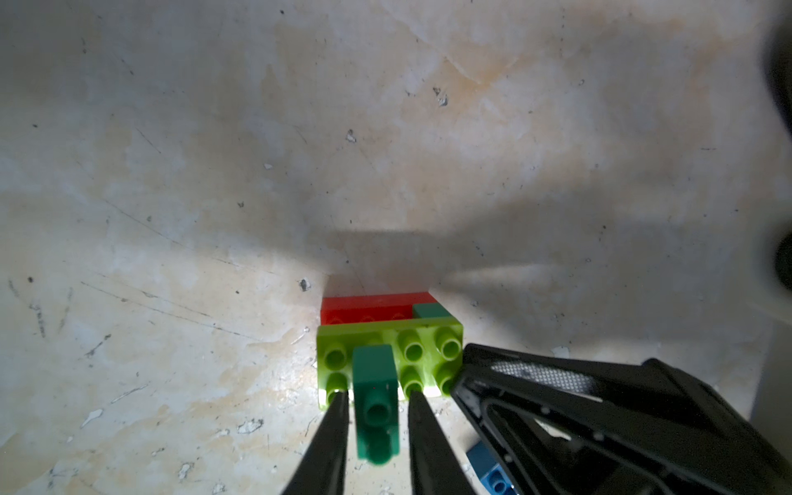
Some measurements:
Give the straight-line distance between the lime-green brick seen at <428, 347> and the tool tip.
I estimate 1.3 inches.
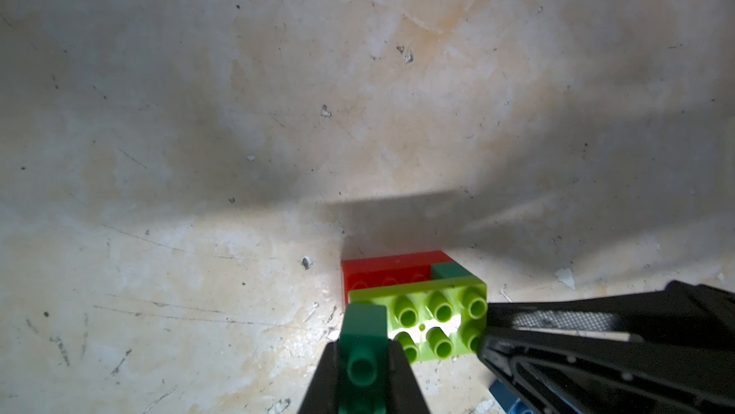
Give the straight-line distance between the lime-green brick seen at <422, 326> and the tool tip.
I estimate 1.5 inches.
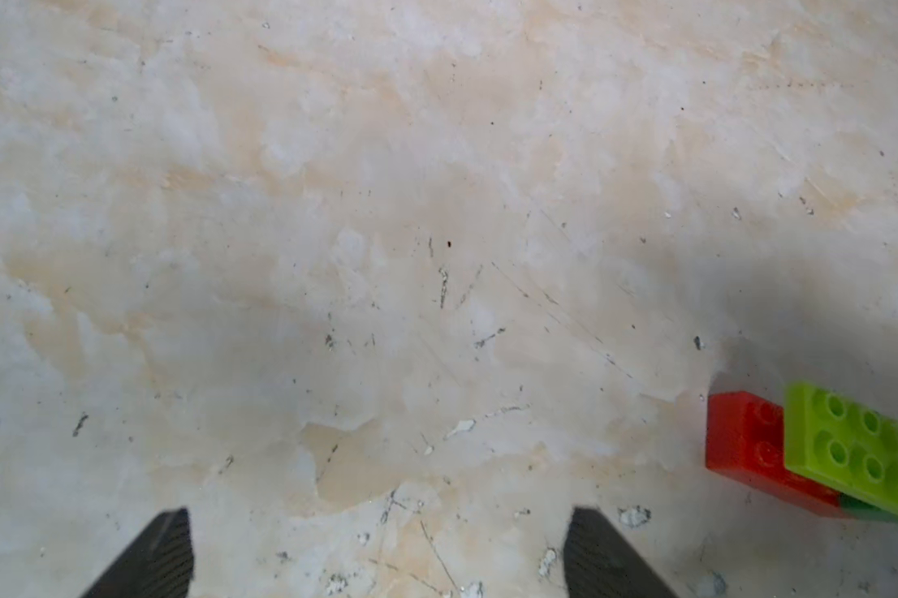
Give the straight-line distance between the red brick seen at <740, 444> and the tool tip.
I estimate 8.0 inches.
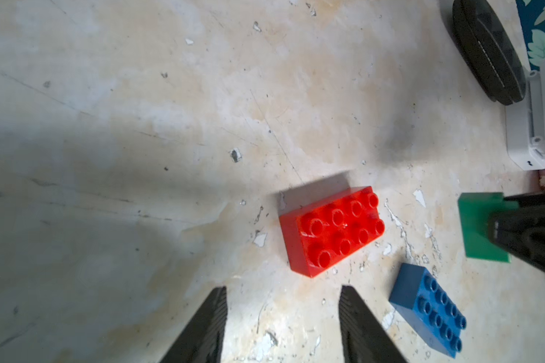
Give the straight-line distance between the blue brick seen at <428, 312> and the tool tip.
I estimate 5.3 inches.
